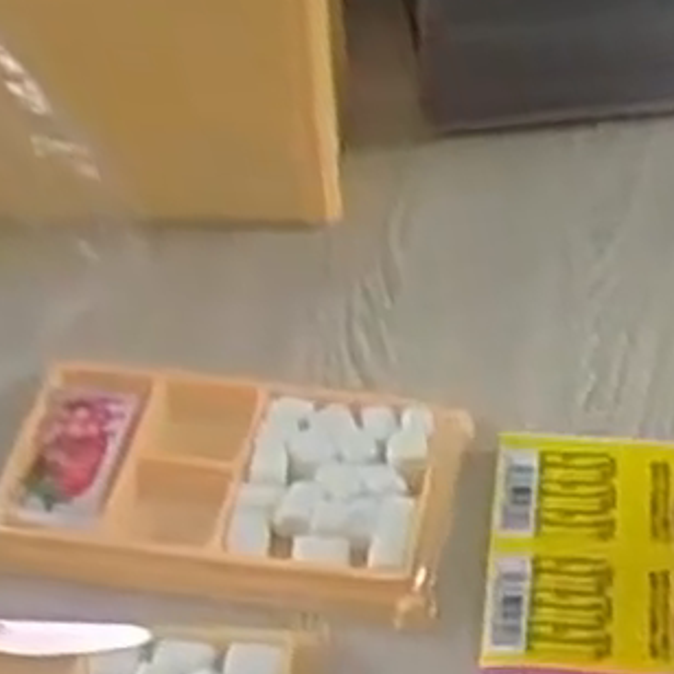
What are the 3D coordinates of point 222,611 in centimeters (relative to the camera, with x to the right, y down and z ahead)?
(-3.3, 7.9, 41.3)

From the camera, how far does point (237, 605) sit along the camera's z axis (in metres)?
0.412

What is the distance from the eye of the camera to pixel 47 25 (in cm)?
48.8

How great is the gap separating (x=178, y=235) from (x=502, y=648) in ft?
0.719

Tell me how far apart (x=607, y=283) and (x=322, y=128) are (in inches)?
4.71

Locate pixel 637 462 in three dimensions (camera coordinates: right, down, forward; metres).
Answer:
(0.091, 0.038, 0.429)

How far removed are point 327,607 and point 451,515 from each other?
0.153ft

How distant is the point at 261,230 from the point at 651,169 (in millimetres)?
169

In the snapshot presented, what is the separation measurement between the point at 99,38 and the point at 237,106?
0.050 m

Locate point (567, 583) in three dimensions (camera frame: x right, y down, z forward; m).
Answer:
(0.065, 0.070, 0.401)

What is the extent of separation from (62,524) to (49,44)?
0.535 feet

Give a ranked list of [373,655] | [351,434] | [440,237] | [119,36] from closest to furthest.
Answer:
[373,655] → [351,434] → [119,36] → [440,237]

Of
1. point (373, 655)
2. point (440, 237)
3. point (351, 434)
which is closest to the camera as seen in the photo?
point (373, 655)

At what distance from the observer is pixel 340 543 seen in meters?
0.411

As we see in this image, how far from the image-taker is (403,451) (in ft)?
1.424

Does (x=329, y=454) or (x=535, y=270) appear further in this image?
(x=535, y=270)

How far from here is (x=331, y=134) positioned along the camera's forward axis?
50.4cm

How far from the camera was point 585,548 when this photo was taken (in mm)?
409

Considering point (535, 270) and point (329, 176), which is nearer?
point (329, 176)

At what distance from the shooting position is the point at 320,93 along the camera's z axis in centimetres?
49.8

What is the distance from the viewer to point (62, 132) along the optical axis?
0.488 metres

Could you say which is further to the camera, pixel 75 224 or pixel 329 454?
pixel 75 224

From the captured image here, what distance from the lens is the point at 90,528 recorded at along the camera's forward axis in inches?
16.84
